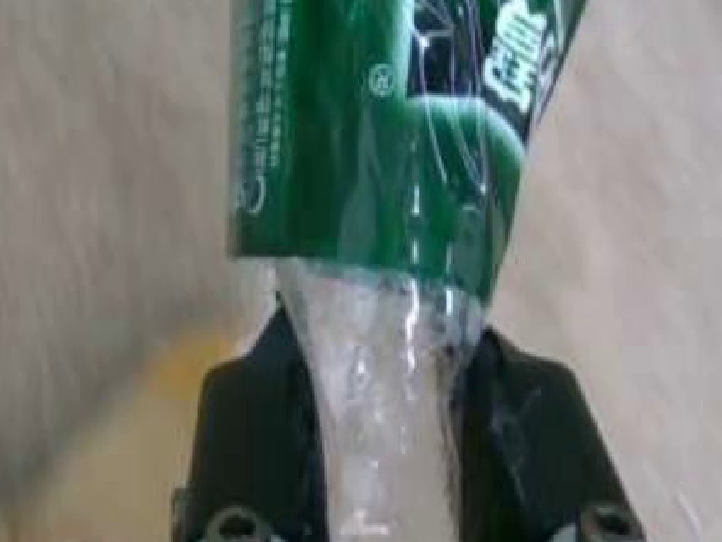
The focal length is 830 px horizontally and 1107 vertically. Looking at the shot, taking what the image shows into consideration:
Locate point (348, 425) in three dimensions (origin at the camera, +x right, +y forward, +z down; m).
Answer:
(-0.002, 0.110, 0.016)

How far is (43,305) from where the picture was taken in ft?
0.745

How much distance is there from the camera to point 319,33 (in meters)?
0.109

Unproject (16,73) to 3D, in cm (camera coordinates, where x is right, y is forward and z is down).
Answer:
(-9.4, 22.4, -4.0)

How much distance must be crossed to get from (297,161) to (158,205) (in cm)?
14.6

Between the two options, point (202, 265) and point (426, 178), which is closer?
point (426, 178)

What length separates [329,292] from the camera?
10.9 cm

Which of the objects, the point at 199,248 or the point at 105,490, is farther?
the point at 199,248

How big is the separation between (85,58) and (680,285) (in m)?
0.260

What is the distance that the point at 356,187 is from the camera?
4.24 inches

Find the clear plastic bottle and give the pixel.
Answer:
(414, 38)

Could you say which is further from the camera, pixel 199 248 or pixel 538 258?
pixel 538 258

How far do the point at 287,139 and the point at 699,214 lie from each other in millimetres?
308

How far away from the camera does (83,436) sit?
0.232 metres

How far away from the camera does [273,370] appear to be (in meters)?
0.111

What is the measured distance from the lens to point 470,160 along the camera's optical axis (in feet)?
0.358

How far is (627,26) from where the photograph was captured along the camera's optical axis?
1.149 feet

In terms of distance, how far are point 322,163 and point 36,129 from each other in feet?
0.482
